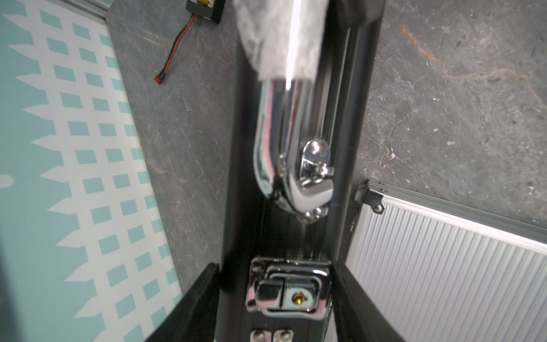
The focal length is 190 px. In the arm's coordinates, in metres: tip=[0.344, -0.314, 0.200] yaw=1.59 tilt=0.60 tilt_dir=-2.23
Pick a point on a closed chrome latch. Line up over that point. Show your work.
Closed chrome latch: pixel (288, 292)
Spot straight below the gripper: (276, 273)
Gap right in the image ≈ 0.012 m
Gap up in the image ≈ 0.006 m (as if seen from straight overhead; perspective puts the point's pixel below the landing spot)
Image right, in the arm's axes = (cos(yaw), sin(yaw)) = (cos(1.59), sin(1.59)) = (-0.019, 1.000)
Image up, in the arm's axes = (-sin(yaw), cos(yaw)) = (-1.000, -0.019)
Move = gap right · image right + gap up · image up = 0.012 · (-0.019, 1.000) + 0.006 · (-1.000, -0.019) = (-0.006, 0.012) m
New position = tip + move = (0.344, -0.314) + (-0.006, 0.012) = (0.338, -0.302) m
Length of the move = √((-0.006)² + 0.012²) = 0.013 m
Lined up before moving (within 0.02 m)? 0.013 < 0.02, so yes
